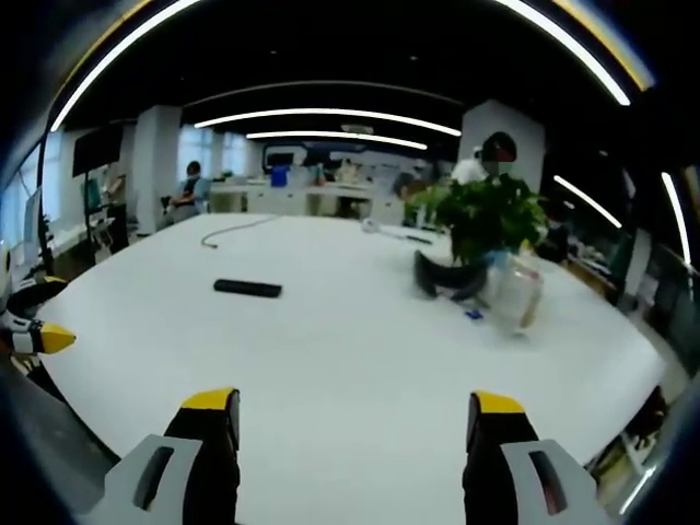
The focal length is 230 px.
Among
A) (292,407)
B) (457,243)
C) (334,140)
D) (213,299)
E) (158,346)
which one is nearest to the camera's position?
(292,407)

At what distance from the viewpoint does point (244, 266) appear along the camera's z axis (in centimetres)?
54.1

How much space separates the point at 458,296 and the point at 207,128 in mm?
5404

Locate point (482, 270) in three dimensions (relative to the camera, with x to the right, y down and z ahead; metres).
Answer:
(0.294, -0.020, 0.460)

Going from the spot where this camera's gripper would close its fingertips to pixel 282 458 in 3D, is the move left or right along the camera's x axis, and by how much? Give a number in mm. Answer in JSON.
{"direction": "left", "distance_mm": 77}

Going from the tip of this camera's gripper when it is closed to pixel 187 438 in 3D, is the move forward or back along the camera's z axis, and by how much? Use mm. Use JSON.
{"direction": "back", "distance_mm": 73}

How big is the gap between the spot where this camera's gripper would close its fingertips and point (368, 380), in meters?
0.164

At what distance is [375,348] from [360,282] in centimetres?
21.2

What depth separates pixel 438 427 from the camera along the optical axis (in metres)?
0.211

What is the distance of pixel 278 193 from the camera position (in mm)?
2622

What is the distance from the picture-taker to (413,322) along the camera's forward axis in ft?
1.316

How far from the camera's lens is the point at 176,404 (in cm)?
18.5

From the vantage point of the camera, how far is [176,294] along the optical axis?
1.265ft

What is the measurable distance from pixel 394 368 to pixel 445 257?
1.871 ft

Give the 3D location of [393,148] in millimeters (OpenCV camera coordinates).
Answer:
(855, -2703, 4165)

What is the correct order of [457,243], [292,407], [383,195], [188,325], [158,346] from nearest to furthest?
[292,407]
[158,346]
[188,325]
[457,243]
[383,195]

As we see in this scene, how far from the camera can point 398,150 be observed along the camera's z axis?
4.140 m

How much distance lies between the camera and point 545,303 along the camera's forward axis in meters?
0.511

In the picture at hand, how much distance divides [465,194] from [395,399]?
0.487 metres

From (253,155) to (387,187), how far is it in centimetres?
331.0

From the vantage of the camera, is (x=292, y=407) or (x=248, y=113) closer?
(x=292, y=407)

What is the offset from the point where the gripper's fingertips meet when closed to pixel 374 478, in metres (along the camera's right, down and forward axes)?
(0.010, 0.130, 0.028)

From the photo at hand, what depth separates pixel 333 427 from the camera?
0.682 ft

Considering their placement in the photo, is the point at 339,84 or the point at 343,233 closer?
the point at 343,233

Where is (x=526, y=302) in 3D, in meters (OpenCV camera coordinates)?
(0.341, 0.045, 0.357)

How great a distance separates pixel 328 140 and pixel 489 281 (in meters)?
5.000

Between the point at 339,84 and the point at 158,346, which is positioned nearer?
the point at 158,346
